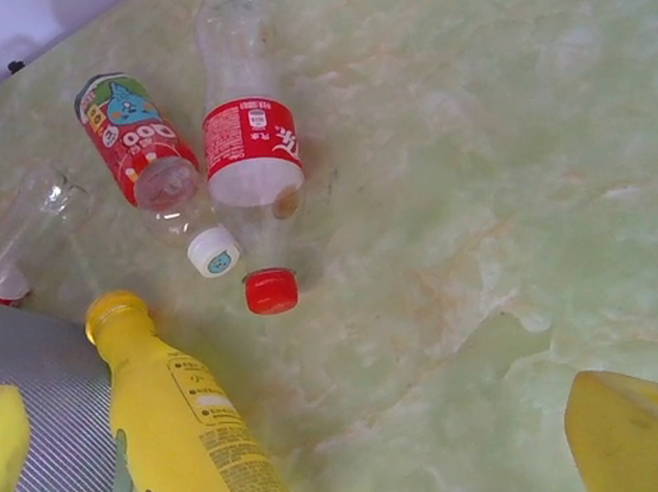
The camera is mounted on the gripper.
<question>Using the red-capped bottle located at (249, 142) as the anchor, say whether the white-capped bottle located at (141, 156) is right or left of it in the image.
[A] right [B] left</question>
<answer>[B] left</answer>
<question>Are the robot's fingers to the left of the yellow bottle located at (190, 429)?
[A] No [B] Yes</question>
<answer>[A] No</answer>
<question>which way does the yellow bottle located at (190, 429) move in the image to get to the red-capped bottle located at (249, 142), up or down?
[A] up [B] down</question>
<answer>[A] up</answer>
